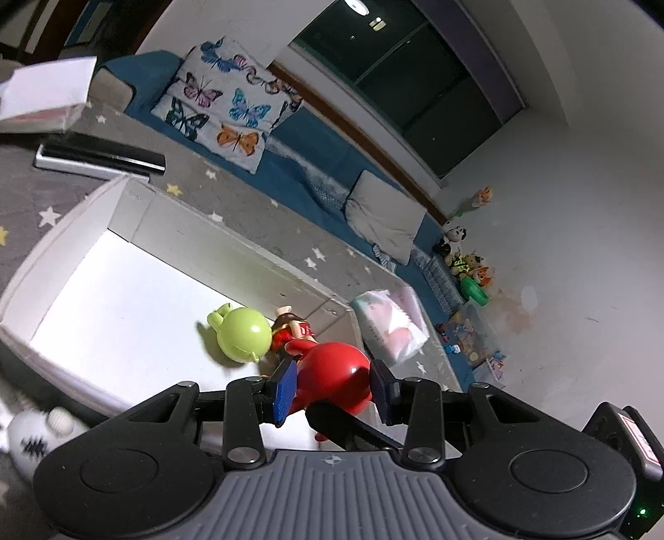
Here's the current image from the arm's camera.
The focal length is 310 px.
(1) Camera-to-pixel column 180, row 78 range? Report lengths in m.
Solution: 1.06 meters
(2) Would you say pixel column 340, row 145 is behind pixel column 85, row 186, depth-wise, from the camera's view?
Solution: yes
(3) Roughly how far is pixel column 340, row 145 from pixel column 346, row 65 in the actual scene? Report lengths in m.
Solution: 0.97 meters
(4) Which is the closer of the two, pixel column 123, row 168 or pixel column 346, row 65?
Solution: pixel column 123, row 168
